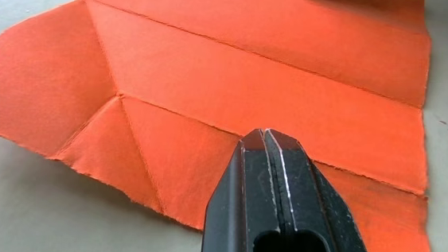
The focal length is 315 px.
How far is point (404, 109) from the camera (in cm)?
11.6
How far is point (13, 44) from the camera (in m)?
0.096
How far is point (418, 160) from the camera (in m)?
0.103
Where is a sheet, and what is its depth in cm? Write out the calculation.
Location: (247, 64)
Edge pixels: (30, 18), (425, 145)
Size in the image = √((425 - 30)² + (145 - 18)²) = 415 px
Physical size ≈ 14.4 cm
Distance from the camera = focal length × physical size / size in the image = 315 × 14.4 / 415 = 10.9 cm
